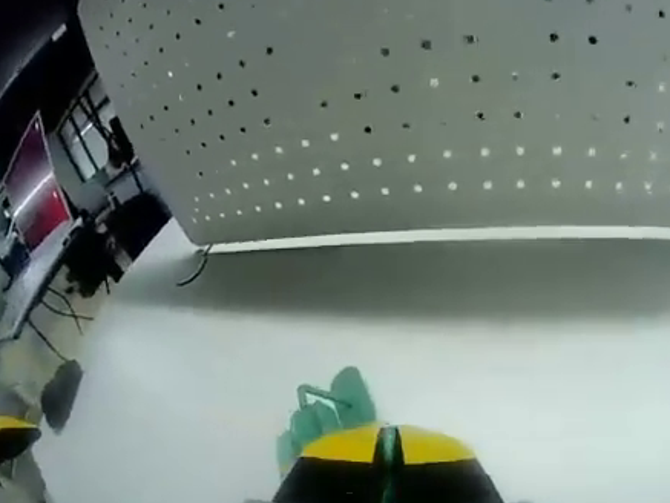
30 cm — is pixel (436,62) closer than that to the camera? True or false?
true
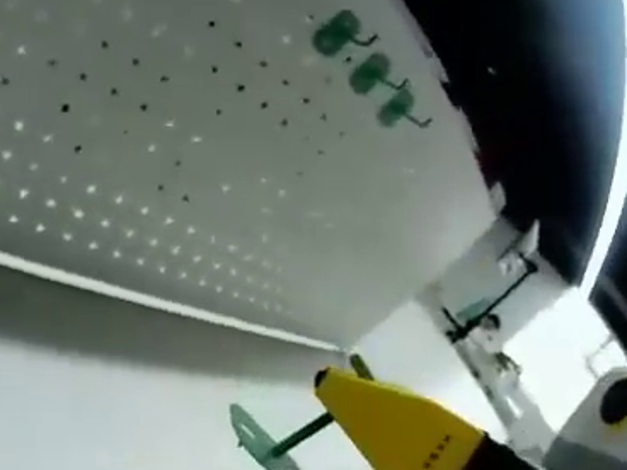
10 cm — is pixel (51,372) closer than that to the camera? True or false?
false
